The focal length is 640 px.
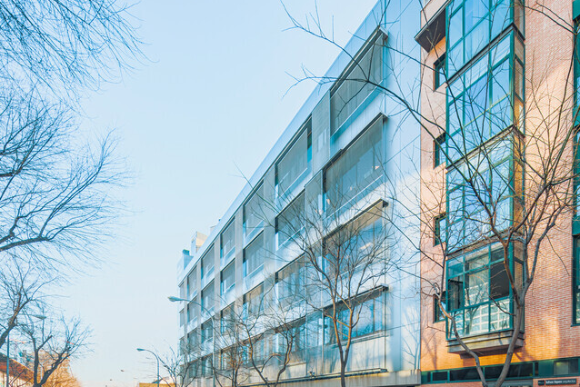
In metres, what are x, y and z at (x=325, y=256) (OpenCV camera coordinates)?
(1.39, 2.49, 25.23)

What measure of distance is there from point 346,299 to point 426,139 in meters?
7.83

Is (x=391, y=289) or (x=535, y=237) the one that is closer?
(x=535, y=237)

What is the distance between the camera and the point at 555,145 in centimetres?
1073

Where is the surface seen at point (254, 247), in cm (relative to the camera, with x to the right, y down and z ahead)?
(-264, 402, 4799)

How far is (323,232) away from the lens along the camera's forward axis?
2619 cm

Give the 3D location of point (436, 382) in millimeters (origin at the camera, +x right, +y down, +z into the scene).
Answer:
(5168, 6670, 22326)

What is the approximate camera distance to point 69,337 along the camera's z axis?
173 ft

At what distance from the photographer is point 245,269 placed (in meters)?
50.6

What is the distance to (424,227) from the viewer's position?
23173 millimetres

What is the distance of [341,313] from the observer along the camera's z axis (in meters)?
29.9

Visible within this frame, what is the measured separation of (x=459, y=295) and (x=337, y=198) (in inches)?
331

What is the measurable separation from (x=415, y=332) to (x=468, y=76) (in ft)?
31.8

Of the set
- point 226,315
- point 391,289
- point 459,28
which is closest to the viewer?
point 459,28

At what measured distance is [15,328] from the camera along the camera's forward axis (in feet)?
126

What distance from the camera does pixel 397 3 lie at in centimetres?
2745

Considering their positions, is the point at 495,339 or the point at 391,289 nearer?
the point at 495,339

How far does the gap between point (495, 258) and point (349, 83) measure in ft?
47.7

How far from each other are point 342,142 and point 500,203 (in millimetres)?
14075

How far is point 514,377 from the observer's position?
18598mm

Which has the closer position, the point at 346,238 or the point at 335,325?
the point at 335,325

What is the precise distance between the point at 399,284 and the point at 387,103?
7543 millimetres

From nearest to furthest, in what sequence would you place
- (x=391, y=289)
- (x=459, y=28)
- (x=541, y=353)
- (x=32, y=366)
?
(x=541, y=353)
(x=459, y=28)
(x=391, y=289)
(x=32, y=366)
